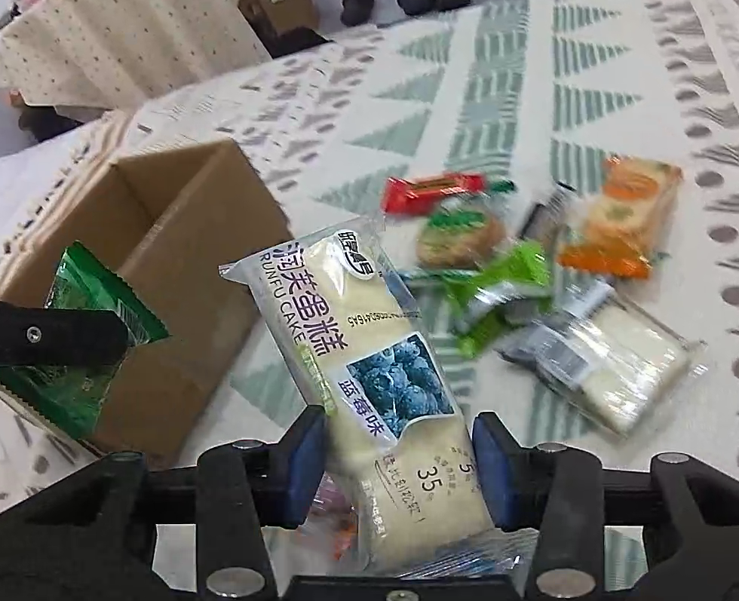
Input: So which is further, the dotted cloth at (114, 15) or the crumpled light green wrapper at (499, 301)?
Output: the dotted cloth
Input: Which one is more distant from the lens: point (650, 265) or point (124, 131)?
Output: point (124, 131)
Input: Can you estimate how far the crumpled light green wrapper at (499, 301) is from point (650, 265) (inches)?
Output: 3.5 inches
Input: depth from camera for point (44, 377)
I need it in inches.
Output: 6.7 inches
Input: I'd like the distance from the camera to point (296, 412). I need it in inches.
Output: 11.6 inches
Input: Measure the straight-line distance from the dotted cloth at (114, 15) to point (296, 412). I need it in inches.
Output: 33.6 inches
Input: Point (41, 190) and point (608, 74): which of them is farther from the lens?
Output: point (41, 190)
